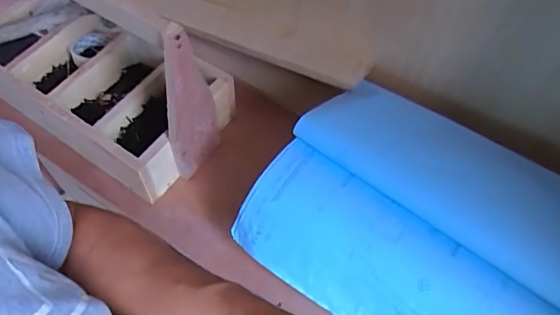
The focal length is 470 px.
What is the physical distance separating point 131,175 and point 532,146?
622mm

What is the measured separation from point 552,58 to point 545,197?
0.599ft

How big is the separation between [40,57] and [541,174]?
2.842ft

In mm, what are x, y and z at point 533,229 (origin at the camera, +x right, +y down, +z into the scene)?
(324, 94, 616)

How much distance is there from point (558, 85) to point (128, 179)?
2.103 feet

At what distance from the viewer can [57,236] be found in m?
0.319

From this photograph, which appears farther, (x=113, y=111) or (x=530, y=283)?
(x=113, y=111)

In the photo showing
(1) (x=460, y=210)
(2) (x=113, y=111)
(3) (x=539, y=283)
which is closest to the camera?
(3) (x=539, y=283)

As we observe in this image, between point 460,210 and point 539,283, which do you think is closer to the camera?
point 539,283

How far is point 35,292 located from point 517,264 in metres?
0.569

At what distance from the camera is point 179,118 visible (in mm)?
699

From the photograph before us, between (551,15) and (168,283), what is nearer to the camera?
(168,283)

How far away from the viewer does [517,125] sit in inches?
28.78

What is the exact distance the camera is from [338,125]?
71.8 cm

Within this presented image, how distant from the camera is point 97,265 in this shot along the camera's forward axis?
33.5 cm

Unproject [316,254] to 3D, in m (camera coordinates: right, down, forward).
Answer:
(0.052, 0.141, 0.677)

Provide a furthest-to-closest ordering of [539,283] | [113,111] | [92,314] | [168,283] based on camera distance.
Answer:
[113,111], [539,283], [168,283], [92,314]

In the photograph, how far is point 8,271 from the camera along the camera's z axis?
0.214 m

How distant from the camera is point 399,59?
2.491ft

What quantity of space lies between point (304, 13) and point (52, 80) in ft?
1.619

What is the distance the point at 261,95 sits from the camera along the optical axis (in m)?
0.927

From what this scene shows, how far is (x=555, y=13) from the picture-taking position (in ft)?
1.975

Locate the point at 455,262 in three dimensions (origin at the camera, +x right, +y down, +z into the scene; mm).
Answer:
(231, 139, 624)
